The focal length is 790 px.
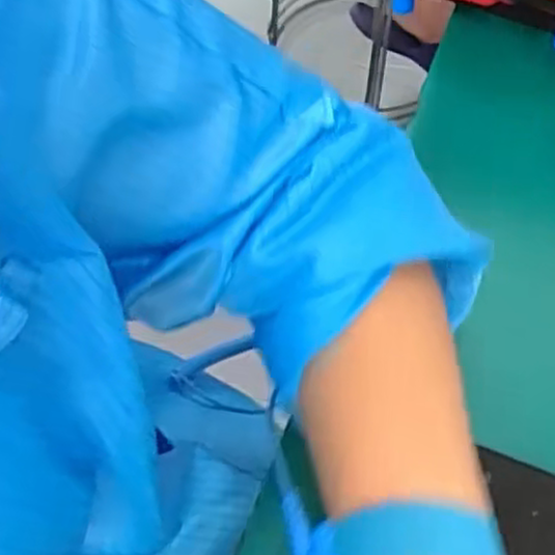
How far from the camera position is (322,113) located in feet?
0.99

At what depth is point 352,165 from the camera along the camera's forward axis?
29.8 centimetres

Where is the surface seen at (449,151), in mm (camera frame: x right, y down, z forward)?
(107, -78, 473)

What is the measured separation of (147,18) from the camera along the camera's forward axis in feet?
0.82

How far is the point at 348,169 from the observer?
298 mm

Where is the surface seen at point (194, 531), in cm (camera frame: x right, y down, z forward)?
(-3.5, 11.5, 40.1)

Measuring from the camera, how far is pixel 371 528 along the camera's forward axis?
244mm

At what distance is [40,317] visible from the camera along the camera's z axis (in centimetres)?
25.4

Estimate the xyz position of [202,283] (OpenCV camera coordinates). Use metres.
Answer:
(-0.026, 0.001, 0.307)

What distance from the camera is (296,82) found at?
294 mm

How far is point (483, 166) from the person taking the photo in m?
0.47

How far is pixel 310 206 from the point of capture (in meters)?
0.29

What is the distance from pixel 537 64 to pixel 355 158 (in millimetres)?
227
